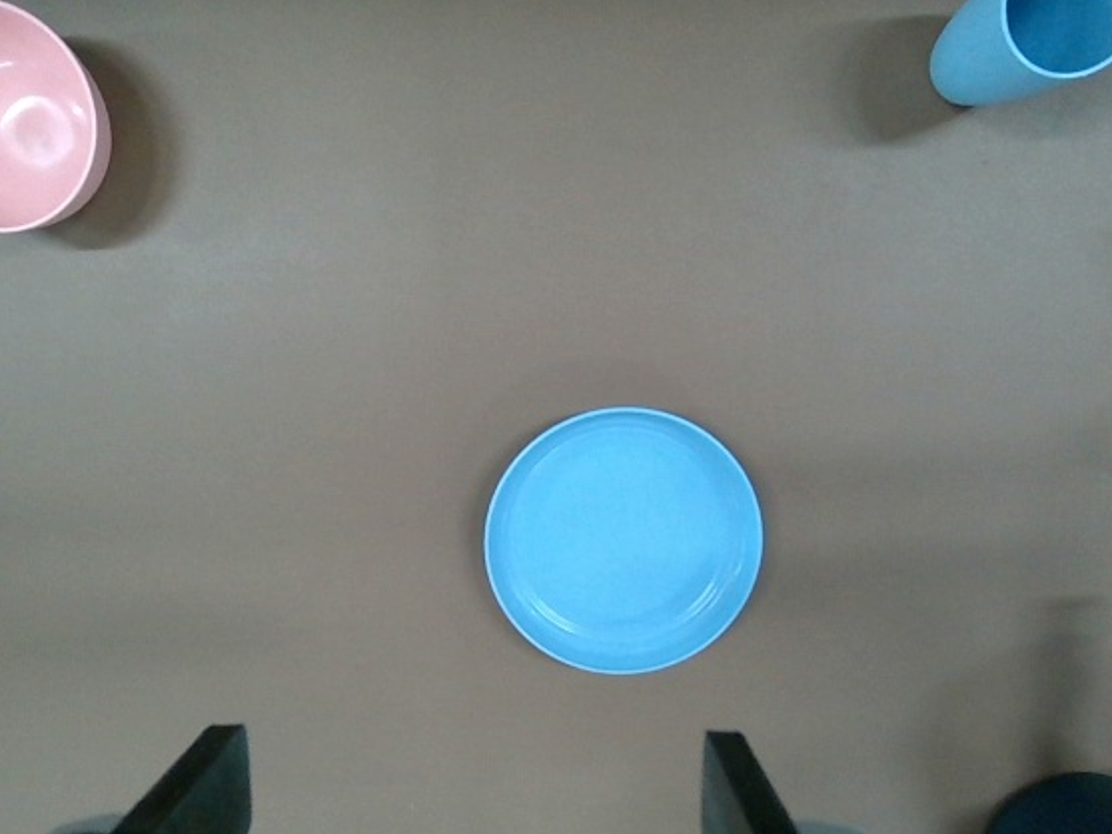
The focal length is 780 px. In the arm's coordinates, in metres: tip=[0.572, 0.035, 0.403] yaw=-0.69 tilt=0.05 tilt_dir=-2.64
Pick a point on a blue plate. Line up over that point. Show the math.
Blue plate: pixel (623, 533)
Spot straight below the gripper: (523, 462)
Error right in the picture ≈ 0.072 m
Error up in the picture ≈ -0.056 m
Picture right, in the arm's axes = (cos(yaw), sin(yaw)) = (cos(-0.69), sin(-0.69)) = (0.771, -0.637)
Picture up, in the arm's axes = (-sin(yaw), cos(yaw)) = (0.637, 0.771)
Move = error right × picture right + error up × picture up = 0.072 × (0.771, -0.637) + (-0.056) × (0.637, 0.771) = (0.020, -0.089) m
New position = tip + move = (0.572, 0.035) + (0.020, -0.089) = (0.592, -0.054) m
Distance to move = √(0.020² + (-0.089)²) = 0.091 m
Lined up before the move (within 0.02 m)? 0.091 ≥ 0.02, so no
